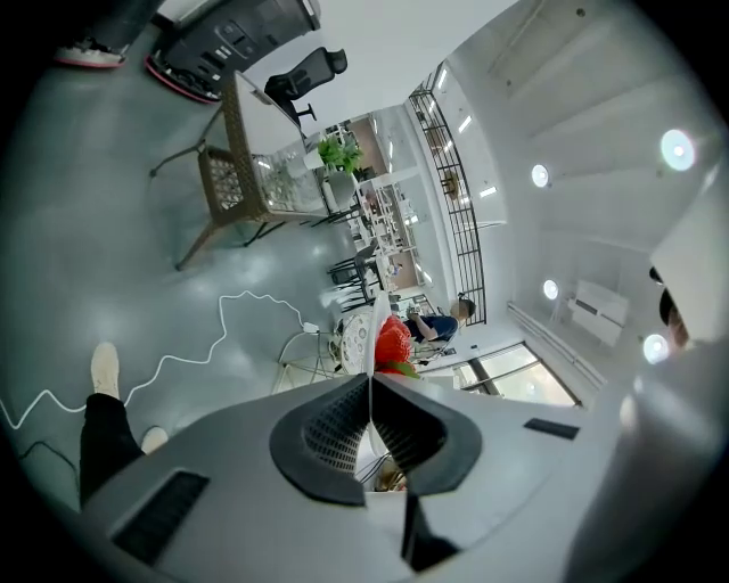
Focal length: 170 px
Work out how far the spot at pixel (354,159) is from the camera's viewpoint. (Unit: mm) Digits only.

775

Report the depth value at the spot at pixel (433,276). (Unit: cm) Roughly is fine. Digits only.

554

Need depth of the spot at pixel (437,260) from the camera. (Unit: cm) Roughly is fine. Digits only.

500

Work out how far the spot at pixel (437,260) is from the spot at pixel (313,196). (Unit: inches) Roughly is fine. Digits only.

191

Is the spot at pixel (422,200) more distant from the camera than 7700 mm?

no

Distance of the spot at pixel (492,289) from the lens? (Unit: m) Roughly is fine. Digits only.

5.14

